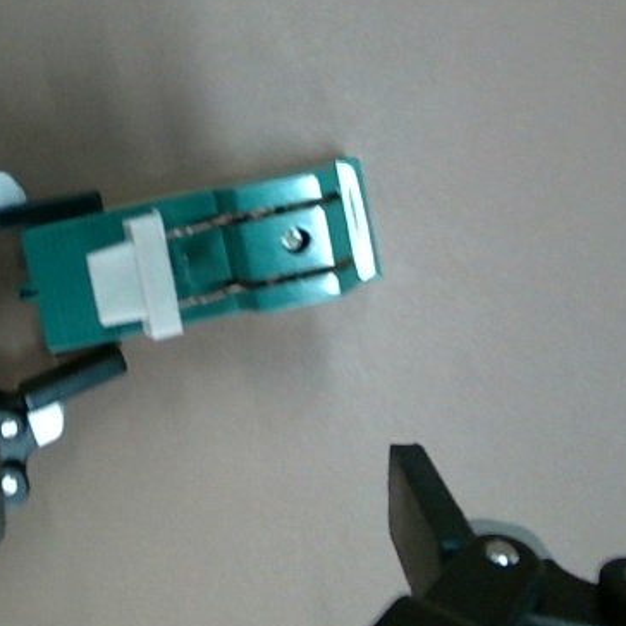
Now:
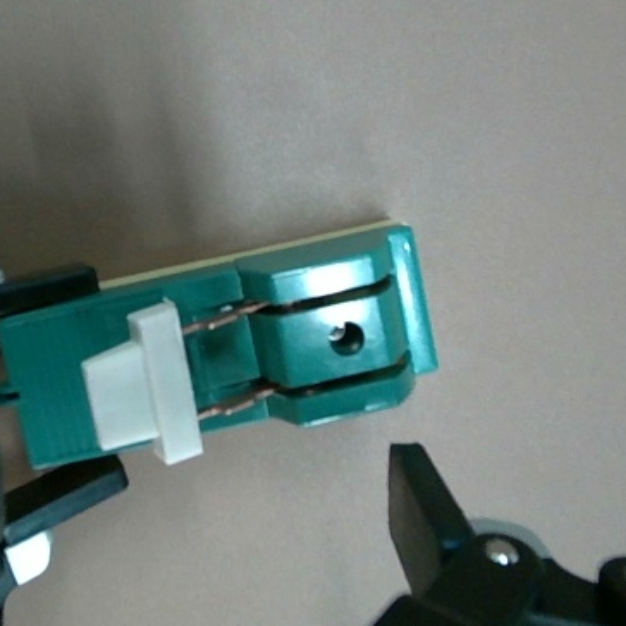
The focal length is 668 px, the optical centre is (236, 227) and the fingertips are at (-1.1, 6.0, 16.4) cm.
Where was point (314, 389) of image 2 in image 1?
[272, 283]
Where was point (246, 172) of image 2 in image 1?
[226, 116]
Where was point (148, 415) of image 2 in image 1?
[139, 301]
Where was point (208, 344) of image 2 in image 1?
[190, 252]
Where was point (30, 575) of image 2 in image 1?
[48, 439]
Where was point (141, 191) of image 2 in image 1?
[139, 131]
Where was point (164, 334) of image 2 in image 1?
[151, 235]
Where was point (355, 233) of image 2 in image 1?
[313, 164]
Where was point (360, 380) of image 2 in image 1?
[309, 277]
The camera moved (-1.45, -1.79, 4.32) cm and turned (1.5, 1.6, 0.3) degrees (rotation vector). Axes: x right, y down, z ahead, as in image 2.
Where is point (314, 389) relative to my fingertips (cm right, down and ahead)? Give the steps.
In image 1: (272, 283)
Lens distortion: small
With the camera's turn undone = (272, 283) rotated by (-1.5, -1.6, -0.3) degrees = (254, 300)
Parallax in y = 300 - 389 = -89 px
Pixels from centre = 300 - 227 = 73 px
Depth = (focal length * move down - pixels from centre * move ahead) / parallax = (668 * (-1.79) - 73 * 4.32) / (-89) = (-1195.72 - 315.36) / (-89) = -1511.08 / (-89) = 17.0 cm
Right of the camera = (x - centre x) * depth / focal length = (314 - 236) * 17.0 / 668 = 2.0 cm
Down from the camera = (y - centre y) * depth / focal length = (389 - 227) * 17.0 / 668 = 4.1 cm
From the fingertips = (right, down, depth) - fingertips = (2.0, 4.1, 17.0) - (-1.1, 6.0, 16.4) = (3.1, -1.9, 0.6) cm
Between the fingers? maybe
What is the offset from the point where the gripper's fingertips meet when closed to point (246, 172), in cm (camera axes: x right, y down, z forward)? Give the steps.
In image 1: (226, 116)
Lens distortion: small
With the camera's turn undone = (226, 116) rotated by (-1.5, -1.6, -0.3) degrees = (207, 134)
Parallax in x = 207 - 246 = -39 px
Pixels from centre = 207 - 236 = -29 px
Depth = (focal length * move right - pixels from centre * move ahead) / parallax = (668 * (-1.45) - (-29) * 4.32) / (-39) = (-968.6 - (-125.28)) / (-39) = -843.32 / (-39) = 21.6 cm
Right of the camera = (x - centre x) * depth / focal length = (246 - 236) * 21.6 / 668 = 0.3 cm
Down from the camera = (y - centre y) * depth / focal length = (172 - 227) * 21.6 / 668 = -1.8 cm
From the fingertips = (right, down, depth) - fingertips = (0.3, -1.8, 21.6) - (-1.1, 6.0, 16.4) = (1.4, -7.8, 5.2) cm
Between the fingers? no
